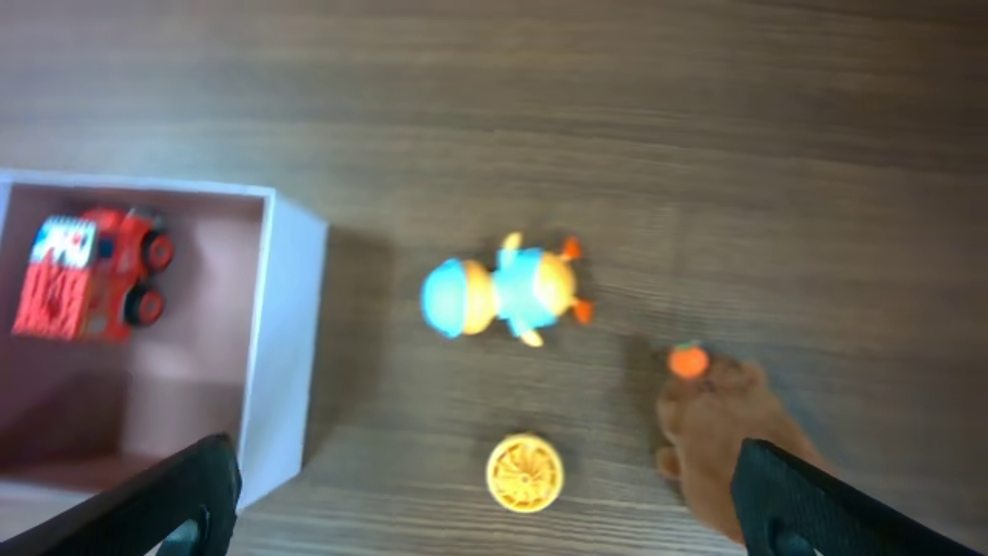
Would the horizontal pixel coordinate of the centre be smaller than that of the truck at 91,275?
no

For someone facing the lens head-on, which arm, right or left, would have to reach across their body to touch the truck at 91,275?
left

